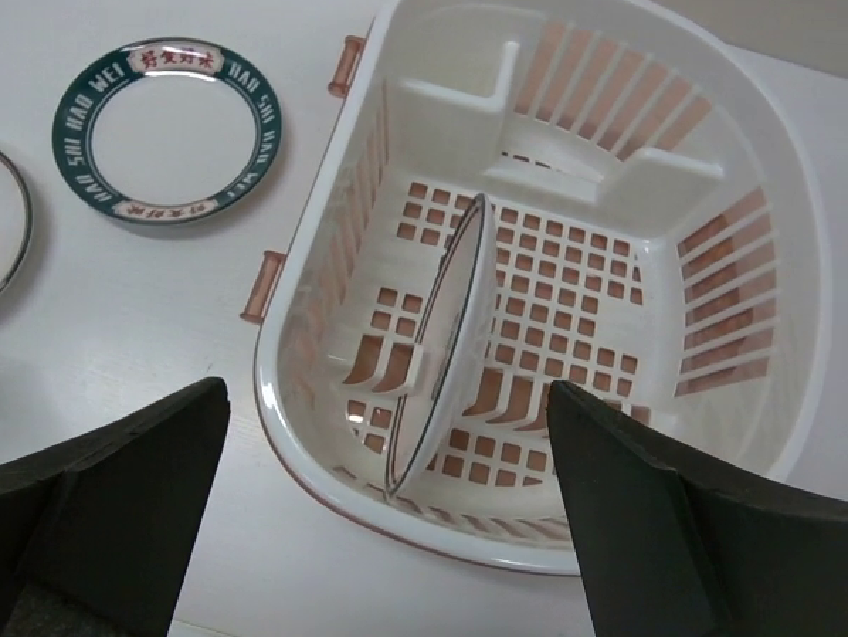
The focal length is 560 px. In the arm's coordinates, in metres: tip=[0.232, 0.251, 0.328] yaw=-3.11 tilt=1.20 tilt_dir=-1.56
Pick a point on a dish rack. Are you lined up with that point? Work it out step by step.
Dish rack: pixel (647, 182)
Where the gripper would land if lowered vertically: (378, 469)
Error right in the picture ≈ 0.215 m
Error up in the picture ≈ 0.227 m
Picture right, in the arm's axes = (cos(yaw), sin(yaw)) = (cos(-3.11), sin(-3.11)) = (-1.000, -0.032)
Picture up, in the arm's axes = (-sin(yaw), cos(yaw)) = (0.032, -1.000)
Move = error right × picture right + error up × picture up = 0.215 × (-1.000, -0.032) + 0.227 × (0.032, -1.000) = (-0.208, -0.234) m
Target = tip + move = (0.232, 0.251) + (-0.208, -0.234) = (0.024, 0.017) m
Distance to move = √((-0.208)² + (-0.234)²) = 0.313 m
Lined up (within 0.02 m)? 0.313 ≥ 0.02, so no
